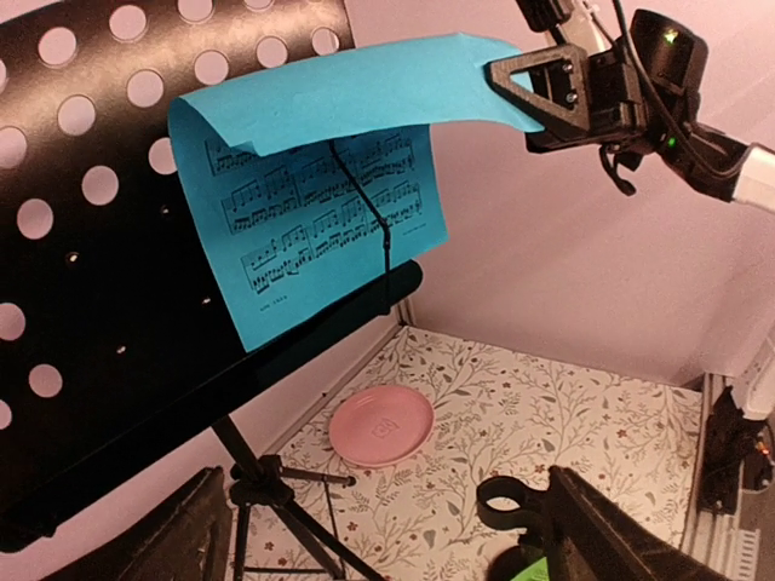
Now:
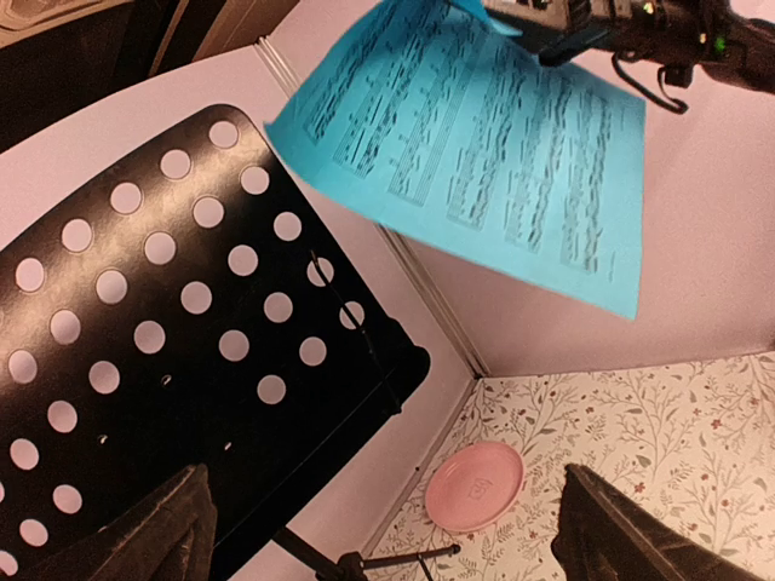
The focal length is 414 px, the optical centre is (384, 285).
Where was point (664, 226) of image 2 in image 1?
[630, 244]
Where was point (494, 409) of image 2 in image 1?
[413, 358]
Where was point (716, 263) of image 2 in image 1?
[663, 293]
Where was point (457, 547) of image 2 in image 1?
[352, 480]
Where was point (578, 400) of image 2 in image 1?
[497, 373]
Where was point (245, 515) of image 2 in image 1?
[200, 383]
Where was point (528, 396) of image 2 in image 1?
[449, 355]
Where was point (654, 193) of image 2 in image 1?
[633, 211]
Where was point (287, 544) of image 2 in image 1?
[222, 431]
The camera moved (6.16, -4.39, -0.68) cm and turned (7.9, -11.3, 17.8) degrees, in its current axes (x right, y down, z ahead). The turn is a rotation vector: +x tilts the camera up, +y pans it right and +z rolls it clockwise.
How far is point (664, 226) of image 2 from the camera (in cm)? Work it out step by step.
Same point in image 1: (630, 244)
Lens distortion: too large to triangulate
Estimated depth: about 56.6 cm
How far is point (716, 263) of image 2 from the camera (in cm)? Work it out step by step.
Same point in image 1: (663, 293)
Lens distortion: too large to triangulate
Estimated depth: about 53.6 cm
